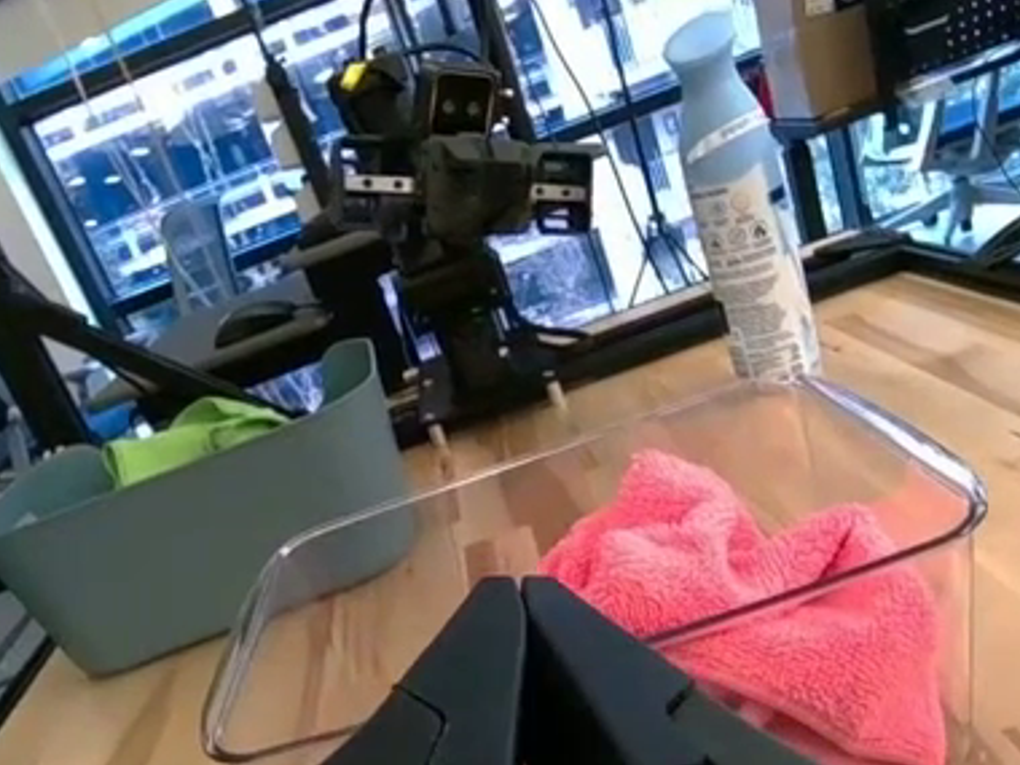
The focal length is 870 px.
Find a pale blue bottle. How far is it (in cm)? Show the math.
Pixel: (731, 154)
Endpoints: (694, 207), (786, 187)
Span in the image = sqrt((786 - 694)**2 + (207 - 187)**2) = 94 px
Real span ~ 5.7 cm
Distance from the camera = focal length * real span / span in the image = 870 * 5.7 / 94 = 52.8 cm
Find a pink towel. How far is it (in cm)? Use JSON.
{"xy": [820, 667], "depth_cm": 26.3}
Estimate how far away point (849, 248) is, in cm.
76.6
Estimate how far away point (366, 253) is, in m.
1.17
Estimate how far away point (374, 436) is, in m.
0.52
